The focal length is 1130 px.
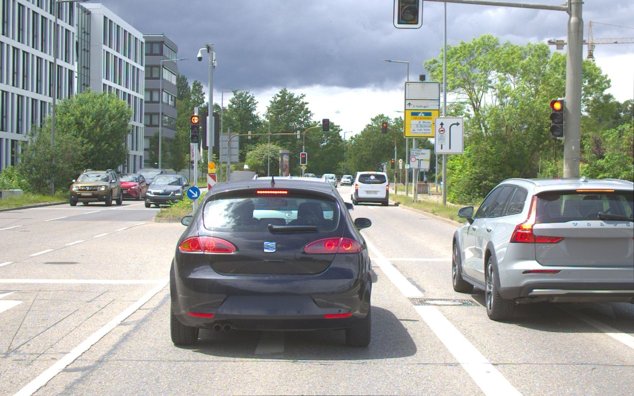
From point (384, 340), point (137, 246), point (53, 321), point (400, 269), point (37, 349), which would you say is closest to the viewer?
point (37, 349)

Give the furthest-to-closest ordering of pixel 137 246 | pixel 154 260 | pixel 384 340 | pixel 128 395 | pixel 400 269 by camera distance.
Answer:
pixel 137 246
pixel 154 260
pixel 400 269
pixel 384 340
pixel 128 395

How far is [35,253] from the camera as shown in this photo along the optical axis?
69.2 feet

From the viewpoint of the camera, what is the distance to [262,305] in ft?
29.9

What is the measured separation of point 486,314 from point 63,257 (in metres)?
9.61

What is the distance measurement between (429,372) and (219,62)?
34444 mm

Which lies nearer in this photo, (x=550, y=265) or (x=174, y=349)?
(x=174, y=349)

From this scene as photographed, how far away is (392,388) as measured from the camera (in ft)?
26.7

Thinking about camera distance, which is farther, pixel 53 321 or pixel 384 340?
pixel 53 321

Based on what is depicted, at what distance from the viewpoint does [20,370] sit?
8659mm

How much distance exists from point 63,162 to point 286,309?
158 ft

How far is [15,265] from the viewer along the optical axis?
18.1 meters

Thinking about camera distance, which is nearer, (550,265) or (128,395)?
(128,395)

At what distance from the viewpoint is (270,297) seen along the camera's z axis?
9.10 meters

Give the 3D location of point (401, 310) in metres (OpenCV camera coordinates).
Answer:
(0.98, 1.31, 12.78)

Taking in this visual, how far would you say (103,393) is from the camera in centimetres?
784

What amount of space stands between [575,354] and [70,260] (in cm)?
1153

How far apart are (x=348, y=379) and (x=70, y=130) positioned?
51.2 m

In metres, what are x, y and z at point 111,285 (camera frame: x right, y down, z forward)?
(-2.74, 1.23, 15.29)

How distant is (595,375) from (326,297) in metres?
2.18

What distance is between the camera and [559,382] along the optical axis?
8388mm

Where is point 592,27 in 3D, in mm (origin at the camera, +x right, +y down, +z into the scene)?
(6255, -3729, 25453)

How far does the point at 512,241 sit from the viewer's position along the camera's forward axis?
36.9 feet
